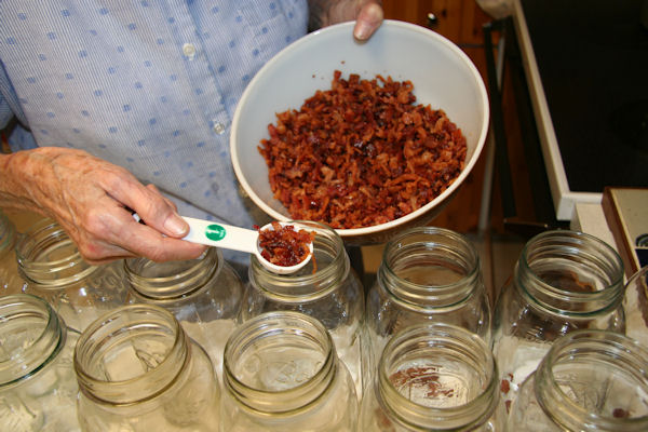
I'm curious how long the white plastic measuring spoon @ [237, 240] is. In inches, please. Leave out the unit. 5.3
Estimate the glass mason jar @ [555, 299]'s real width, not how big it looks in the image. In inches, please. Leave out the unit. 3.4
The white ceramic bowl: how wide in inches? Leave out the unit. 8.6
